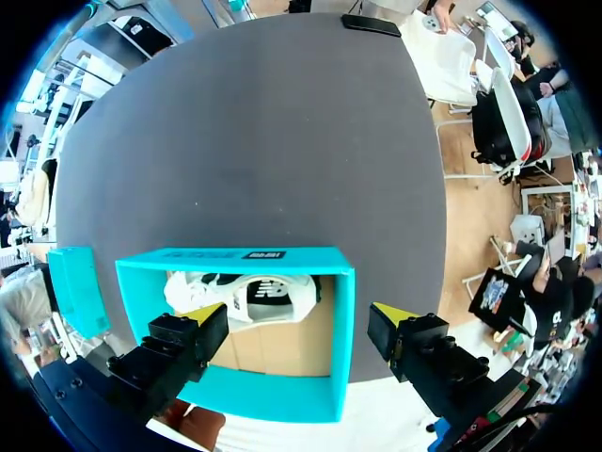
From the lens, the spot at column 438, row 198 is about 32.0 centimeters away.
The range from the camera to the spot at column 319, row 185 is 33.4 centimeters.
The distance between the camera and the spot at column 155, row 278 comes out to 32.7 centimeters.
